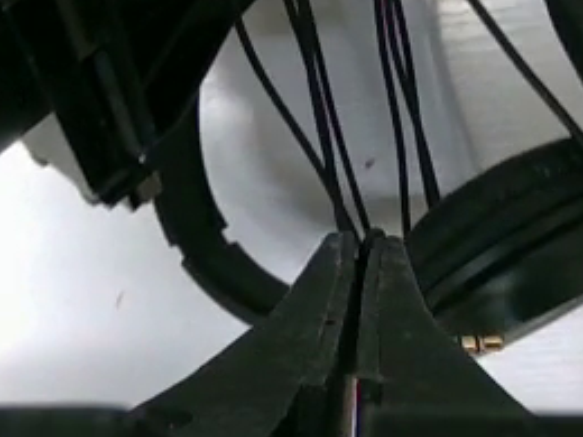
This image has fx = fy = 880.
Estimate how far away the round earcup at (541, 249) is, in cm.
19.9
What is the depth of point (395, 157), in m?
0.289
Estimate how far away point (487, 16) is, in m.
0.273
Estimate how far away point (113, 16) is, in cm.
19.8
